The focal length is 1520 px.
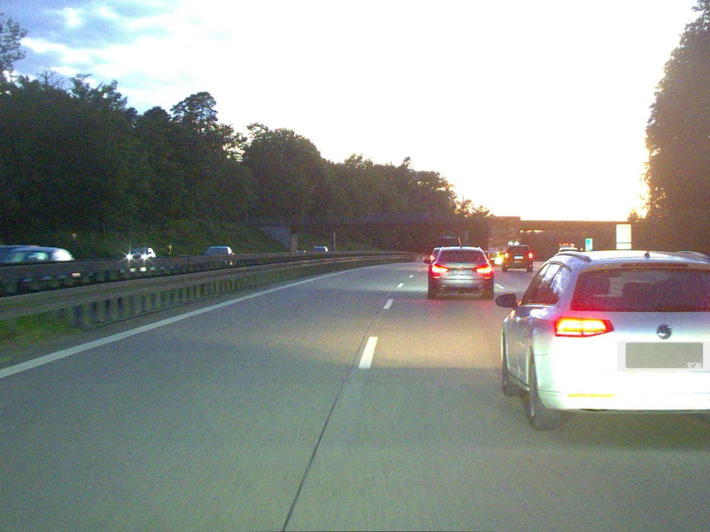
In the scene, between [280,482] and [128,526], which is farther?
[280,482]

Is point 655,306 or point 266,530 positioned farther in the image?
point 655,306

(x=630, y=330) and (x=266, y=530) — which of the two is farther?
(x=630, y=330)

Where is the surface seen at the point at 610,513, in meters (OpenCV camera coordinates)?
(1.43, 1.38, 8.53)

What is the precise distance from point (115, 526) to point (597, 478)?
3.34 m

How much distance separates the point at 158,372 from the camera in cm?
1759

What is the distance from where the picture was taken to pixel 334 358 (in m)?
19.4

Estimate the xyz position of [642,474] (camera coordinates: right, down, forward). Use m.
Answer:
(1.89, 1.36, 9.97)

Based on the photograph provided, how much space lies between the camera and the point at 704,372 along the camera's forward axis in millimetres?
9875

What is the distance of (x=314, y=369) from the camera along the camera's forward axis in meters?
17.8

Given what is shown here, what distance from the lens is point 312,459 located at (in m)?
10.4

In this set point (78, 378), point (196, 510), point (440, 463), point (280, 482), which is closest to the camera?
point (196, 510)

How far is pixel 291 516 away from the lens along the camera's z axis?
8.34 metres

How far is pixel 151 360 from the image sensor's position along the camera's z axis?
18964mm

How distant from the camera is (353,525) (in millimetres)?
8087

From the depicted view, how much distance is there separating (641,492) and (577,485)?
43 cm

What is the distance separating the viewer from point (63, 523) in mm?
8143

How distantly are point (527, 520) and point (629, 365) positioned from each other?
2.11 m

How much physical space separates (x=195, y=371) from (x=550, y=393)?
21.6ft

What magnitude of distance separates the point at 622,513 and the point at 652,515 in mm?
214

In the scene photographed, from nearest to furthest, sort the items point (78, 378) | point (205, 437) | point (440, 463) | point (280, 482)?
point (280, 482) → point (440, 463) → point (205, 437) → point (78, 378)

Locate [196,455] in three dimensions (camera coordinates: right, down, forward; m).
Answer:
(-1.12, 1.33, 10.71)

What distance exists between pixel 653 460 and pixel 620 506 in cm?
180
